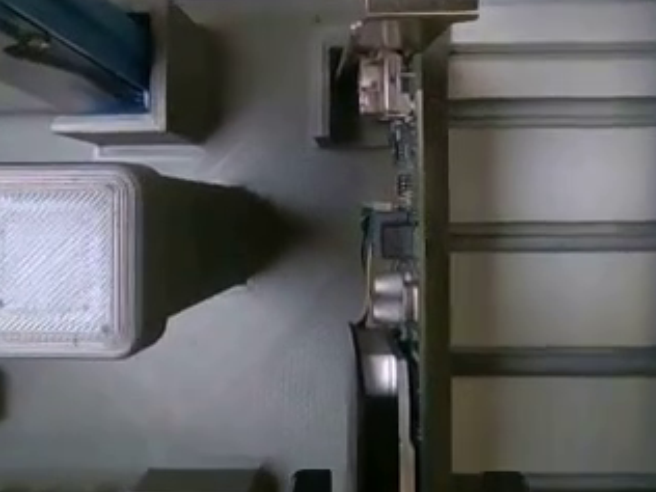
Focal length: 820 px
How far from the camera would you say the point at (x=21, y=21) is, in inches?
6 in.
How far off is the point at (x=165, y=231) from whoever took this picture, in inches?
5 in.
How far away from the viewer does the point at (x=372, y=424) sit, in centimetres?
18 cm.
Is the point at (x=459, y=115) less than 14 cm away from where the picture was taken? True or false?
False.
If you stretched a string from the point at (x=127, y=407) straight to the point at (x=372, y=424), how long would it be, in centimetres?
11 cm.
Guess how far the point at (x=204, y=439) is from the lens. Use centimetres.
26 cm.
